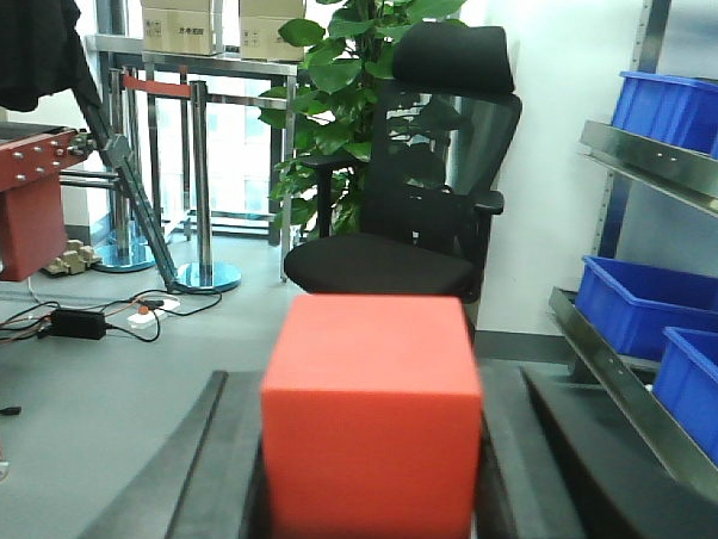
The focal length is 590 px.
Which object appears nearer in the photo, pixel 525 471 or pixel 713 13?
pixel 525 471

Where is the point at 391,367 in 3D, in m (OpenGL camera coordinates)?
(0.005, -0.014, -0.085)

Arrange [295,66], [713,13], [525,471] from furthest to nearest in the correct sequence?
1. [295,66]
2. [713,13]
3. [525,471]

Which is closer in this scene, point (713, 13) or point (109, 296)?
point (713, 13)

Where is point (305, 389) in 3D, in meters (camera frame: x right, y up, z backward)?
(-0.007, -0.016, -0.080)

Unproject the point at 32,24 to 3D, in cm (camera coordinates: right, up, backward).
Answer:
(-77.5, 58.4, -139.4)

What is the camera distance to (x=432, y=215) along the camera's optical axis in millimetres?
1957

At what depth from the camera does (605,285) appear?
5.377 ft

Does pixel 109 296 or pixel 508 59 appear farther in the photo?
pixel 109 296

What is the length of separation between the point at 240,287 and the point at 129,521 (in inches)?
102.86

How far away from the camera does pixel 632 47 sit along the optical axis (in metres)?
1.761

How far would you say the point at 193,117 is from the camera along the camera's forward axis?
7.858 ft

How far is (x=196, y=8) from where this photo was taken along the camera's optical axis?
2.337 m

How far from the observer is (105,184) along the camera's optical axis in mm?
2056

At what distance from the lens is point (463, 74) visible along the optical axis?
6.092 ft

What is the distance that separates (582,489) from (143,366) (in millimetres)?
2085

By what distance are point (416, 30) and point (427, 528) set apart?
2.005 meters

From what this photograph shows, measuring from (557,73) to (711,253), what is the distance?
31.36 inches

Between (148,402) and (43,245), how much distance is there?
21.91 inches

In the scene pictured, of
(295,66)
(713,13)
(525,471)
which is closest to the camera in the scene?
(525,471)

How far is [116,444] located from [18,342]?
2.330 ft

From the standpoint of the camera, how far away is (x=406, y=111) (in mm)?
1945

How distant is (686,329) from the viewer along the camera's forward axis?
4.411 feet
